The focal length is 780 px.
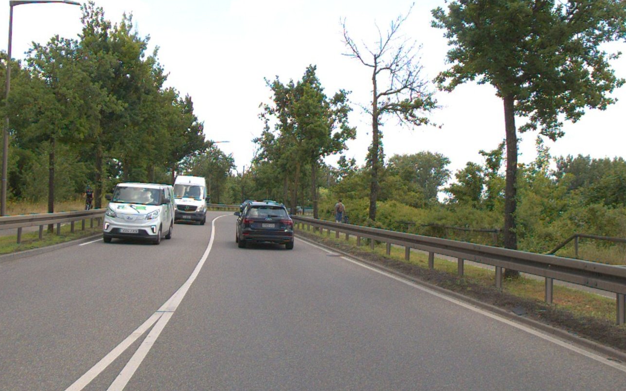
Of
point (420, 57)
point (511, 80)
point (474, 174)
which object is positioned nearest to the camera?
point (511, 80)

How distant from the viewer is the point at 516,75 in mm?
15502

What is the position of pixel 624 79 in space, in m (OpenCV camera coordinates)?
(5.75, -2.03, 14.66)

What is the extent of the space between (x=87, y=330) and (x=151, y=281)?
17.1ft

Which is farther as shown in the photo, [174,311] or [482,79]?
[482,79]

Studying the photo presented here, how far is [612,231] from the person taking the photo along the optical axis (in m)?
19.9

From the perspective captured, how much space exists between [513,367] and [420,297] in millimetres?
5377

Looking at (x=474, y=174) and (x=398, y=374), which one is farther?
(x=474, y=174)

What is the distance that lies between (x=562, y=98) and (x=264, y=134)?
56902mm

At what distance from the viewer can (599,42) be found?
14.8 meters

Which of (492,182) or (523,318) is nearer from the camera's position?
(523,318)

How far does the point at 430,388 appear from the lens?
652 centimetres

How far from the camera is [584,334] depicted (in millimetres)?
9073

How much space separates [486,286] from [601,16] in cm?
473

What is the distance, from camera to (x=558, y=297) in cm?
1251

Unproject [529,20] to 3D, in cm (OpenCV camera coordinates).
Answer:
(414, -320, 1514)

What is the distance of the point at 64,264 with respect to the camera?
55.6 feet

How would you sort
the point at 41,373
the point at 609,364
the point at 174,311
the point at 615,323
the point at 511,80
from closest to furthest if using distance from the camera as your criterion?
the point at 41,373
the point at 609,364
the point at 615,323
the point at 174,311
the point at 511,80

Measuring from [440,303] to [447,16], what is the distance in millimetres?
5416

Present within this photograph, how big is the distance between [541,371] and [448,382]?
1031mm

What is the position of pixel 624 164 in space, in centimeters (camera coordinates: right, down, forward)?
(1012, -98, 2583)

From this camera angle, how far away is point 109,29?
38.9 metres

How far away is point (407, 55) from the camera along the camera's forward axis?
27228 mm
